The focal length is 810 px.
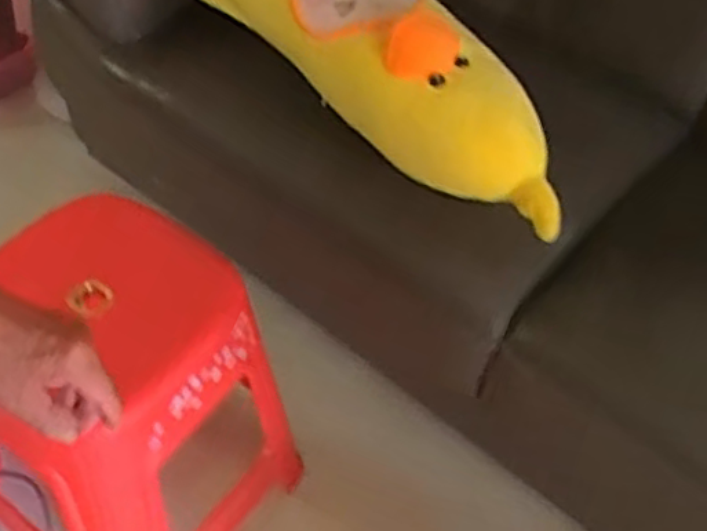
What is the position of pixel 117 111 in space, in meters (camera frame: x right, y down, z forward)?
(-0.400, -0.262, 1.350)

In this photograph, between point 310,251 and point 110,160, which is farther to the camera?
point 110,160

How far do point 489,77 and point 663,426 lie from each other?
1.507 ft

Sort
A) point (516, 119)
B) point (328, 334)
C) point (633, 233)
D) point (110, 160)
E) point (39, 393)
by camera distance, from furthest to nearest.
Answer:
point (110, 160)
point (328, 334)
point (633, 233)
point (516, 119)
point (39, 393)

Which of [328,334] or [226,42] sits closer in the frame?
[226,42]

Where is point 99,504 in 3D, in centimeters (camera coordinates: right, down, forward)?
(-26.7, 25.1, 84.0)

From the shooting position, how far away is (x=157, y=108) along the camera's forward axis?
4.168 ft

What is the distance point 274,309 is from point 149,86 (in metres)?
0.409

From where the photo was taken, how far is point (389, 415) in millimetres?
1252

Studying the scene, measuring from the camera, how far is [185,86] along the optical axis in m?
1.226

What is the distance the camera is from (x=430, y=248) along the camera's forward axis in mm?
1064

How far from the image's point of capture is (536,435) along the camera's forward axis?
3.712 feet

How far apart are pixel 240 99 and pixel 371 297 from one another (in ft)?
1.119

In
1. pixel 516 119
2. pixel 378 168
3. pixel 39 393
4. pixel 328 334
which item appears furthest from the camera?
pixel 328 334

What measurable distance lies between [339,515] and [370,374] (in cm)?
21.4

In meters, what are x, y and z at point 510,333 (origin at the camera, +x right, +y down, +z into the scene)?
(0.201, 0.087, 1.068)

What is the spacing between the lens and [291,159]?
1.148 metres

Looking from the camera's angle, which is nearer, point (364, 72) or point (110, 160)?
point (364, 72)

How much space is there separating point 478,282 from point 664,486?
1.109 feet

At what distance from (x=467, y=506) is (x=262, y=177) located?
0.563 metres

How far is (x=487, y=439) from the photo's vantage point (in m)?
1.197

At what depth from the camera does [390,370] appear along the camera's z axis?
1.239m

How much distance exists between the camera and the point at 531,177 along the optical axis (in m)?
0.944
